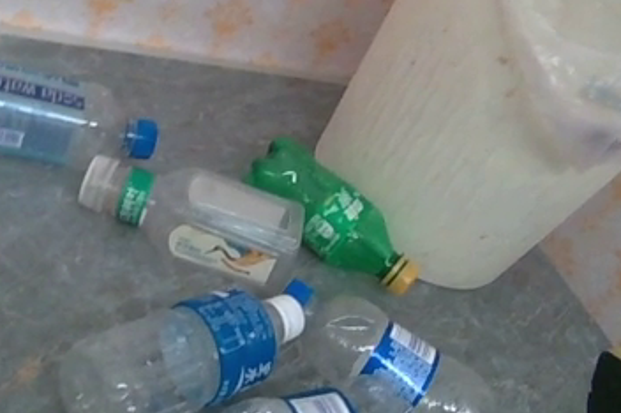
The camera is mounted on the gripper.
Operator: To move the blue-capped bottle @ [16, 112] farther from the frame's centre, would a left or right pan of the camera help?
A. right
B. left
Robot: A
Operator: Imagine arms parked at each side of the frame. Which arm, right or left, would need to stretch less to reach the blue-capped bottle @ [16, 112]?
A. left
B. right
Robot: A
